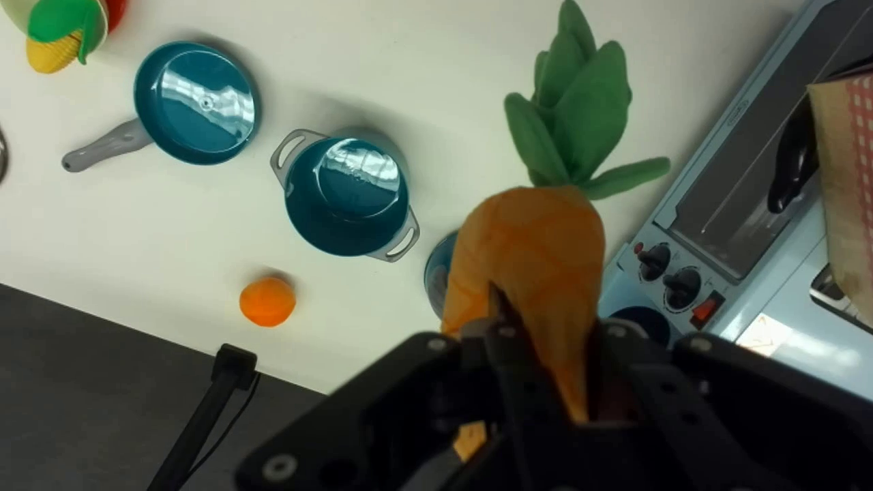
Question: If the teal pan at column 196, row 102 swapped spots with whatever lies at the centre of the frame, would the teal pan at column 196, row 102 head left or right? Return JSON.
Answer: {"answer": "right"}

Question: Suppose the orange toy gets nudged to the left in the picture; would it end up more centred? Return JSON.
Answer: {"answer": "no"}

